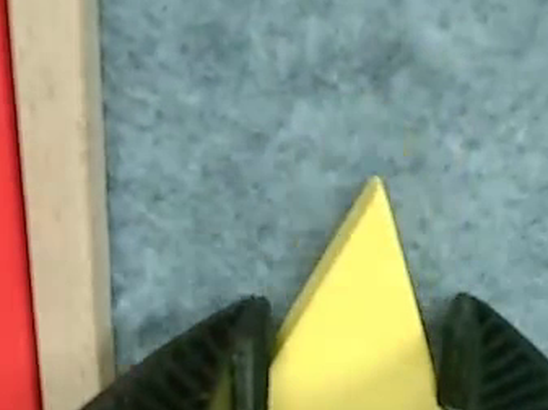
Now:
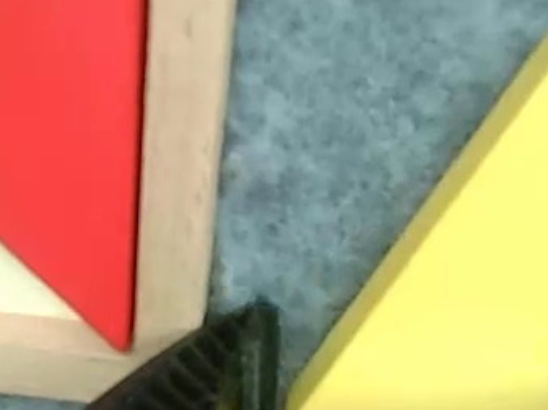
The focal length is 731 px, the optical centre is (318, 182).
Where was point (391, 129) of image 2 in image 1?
[249, 271]
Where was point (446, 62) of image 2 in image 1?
[284, 216]
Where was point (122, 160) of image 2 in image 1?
[18, 322]
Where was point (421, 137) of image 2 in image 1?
[276, 275]
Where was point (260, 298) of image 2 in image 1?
out of view
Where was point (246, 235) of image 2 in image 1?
hidden
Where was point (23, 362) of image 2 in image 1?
out of view
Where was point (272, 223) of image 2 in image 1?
hidden
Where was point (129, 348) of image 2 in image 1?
out of view
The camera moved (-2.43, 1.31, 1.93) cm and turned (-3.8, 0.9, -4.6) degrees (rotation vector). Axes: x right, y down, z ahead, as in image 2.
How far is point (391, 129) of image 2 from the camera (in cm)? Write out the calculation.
Match in image 1: (249, 271)
Lens distortion: small
Without the rotation = (249, 271) rotated by (3.8, -0.9, 4.6) degrees = (233, 216)
Shift in x = 233 - 391 = -158 px
Pixels from centre = 233 - 318 = -85 px
Depth = (focal length * move right - pixels from centre * move ahead) / shift = (731 * (-2.43) - (-85) * 1.93) / (-158) = (-1776.33 - (-164.05)) / (-158) = -1612.28 / (-158) = 10.2 cm
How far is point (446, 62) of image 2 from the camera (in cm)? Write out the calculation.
Match in image 1: (284, 216)
Lens distortion: small
Without the rotation = (284, 216) rotated by (3.8, -0.9, 4.6) degrees = (272, 164)
Shift in x = 272 - 446 = -174 px
Pixels from centre = 272 - 318 = -46 px
Depth = (focal length * move right - pixels from centre * move ahead) / shift = (731 * (-2.43) - (-46) * 1.93) / (-174) = (-1776.33 - (-88.78)) / (-174) = -1687.55 / (-174) = 9.7 cm
